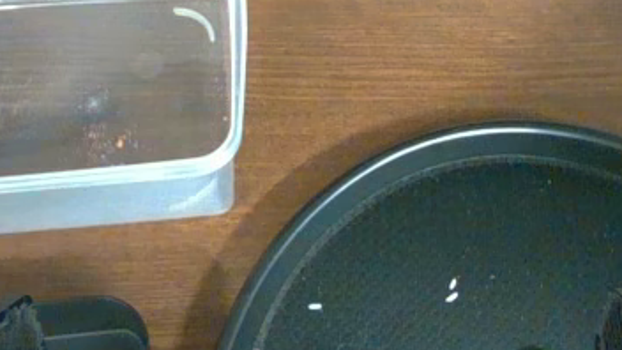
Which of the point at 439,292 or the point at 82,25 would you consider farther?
the point at 82,25

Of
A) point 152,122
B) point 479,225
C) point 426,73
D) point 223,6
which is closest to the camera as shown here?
point 223,6

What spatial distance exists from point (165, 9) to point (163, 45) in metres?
0.03

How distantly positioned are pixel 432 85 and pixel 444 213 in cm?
9.2

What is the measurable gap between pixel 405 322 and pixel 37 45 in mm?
296

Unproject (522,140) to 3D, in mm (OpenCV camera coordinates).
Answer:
(130, -21, 348)

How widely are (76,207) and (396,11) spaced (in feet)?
0.83

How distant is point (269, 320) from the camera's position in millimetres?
315

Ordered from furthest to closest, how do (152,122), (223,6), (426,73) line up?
(426,73) → (152,122) → (223,6)

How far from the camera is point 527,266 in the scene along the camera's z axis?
33.3cm

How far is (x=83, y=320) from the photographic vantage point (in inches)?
12.21

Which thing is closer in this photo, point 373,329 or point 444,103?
point 373,329

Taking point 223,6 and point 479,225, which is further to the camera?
point 479,225

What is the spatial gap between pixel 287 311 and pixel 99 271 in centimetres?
10.7

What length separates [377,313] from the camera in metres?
0.32

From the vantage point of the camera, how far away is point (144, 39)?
38.8 centimetres

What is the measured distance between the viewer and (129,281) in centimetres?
32.7

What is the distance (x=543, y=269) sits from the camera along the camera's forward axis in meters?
0.33

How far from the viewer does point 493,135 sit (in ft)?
1.14

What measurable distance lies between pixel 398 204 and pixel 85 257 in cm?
18.2

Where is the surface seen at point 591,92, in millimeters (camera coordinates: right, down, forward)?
(192, -56, 384)

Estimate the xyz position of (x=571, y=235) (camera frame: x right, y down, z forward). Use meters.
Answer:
(0.155, 0.036, 0.340)

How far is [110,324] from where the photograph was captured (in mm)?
313
